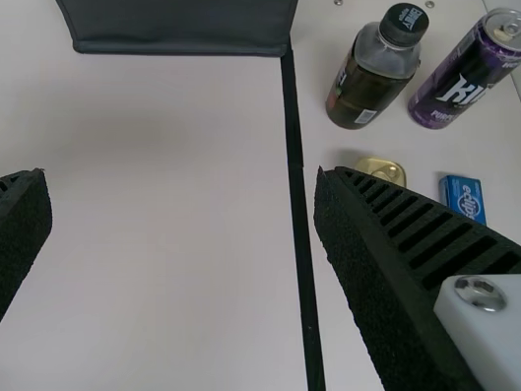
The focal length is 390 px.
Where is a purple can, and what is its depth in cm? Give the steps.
Pixel: (490, 50)
Opposite edges: (453, 51), (490, 87)
Size in pixels = sqrt((490 - 453)^2 + (87 - 51)^2) = 52 px
Actual size: about 5.3 cm
Depth = focal length * actual size / size in pixels = 390 * 5.3 / 52 = 39.8 cm
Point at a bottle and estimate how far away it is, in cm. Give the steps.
Pixel: (381, 61)
Opposite edges: (350, 51), (408, 81)
Size in pixels = sqrt((408 - 350)^2 + (81 - 51)^2) = 65 px
Actual size: about 6.6 cm
Depth = focal length * actual size / size in pixels = 390 * 6.6 / 65 = 39.6 cm
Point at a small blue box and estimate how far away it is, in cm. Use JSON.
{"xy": [460, 193], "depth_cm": 43.2}
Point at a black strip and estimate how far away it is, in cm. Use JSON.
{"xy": [313, 357], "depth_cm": 38.9}
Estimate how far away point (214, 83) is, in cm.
52.6
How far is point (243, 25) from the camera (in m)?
0.500
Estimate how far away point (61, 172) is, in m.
0.468
